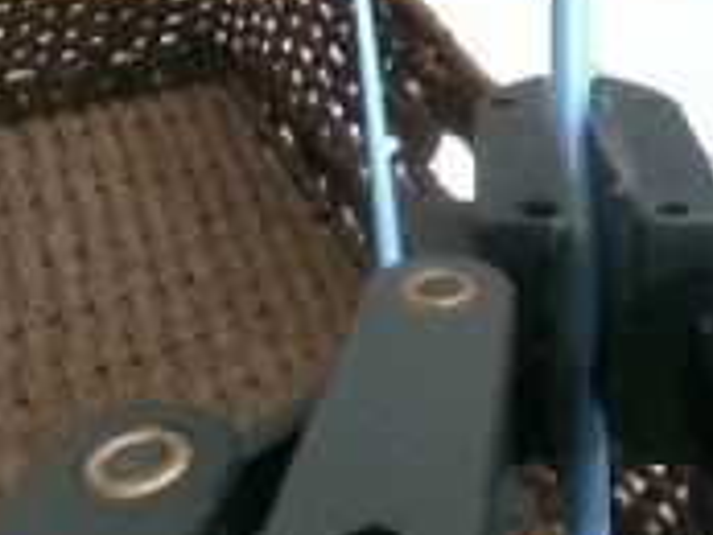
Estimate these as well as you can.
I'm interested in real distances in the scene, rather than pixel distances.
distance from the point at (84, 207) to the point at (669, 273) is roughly 30.3 cm
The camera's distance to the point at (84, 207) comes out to 35.6 cm.
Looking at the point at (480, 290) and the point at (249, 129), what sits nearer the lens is the point at (480, 290).
